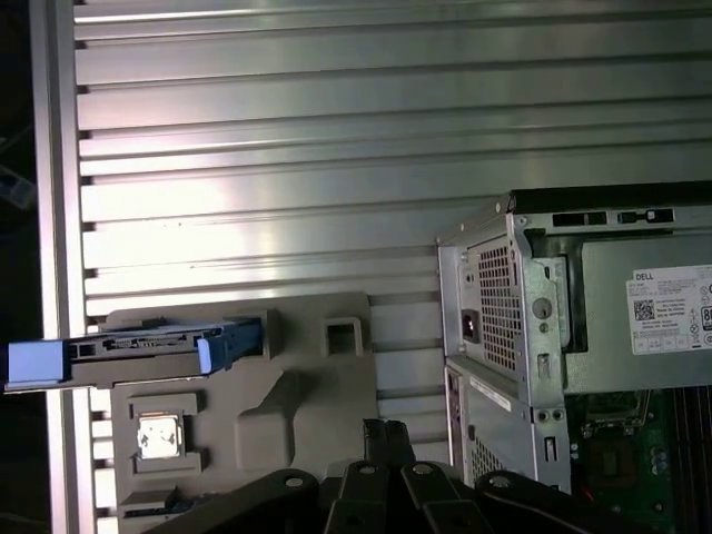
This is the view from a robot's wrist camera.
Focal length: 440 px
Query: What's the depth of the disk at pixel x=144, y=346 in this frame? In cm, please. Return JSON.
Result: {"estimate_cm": 21.6}
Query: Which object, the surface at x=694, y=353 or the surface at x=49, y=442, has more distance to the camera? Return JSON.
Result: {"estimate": "surface at x=49, y=442"}
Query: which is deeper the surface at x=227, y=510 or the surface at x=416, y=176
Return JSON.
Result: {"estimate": "surface at x=416, y=176"}
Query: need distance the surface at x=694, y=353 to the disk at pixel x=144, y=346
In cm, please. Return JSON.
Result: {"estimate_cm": 27.6}
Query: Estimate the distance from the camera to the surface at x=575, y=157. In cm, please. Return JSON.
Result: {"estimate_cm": 38.7}
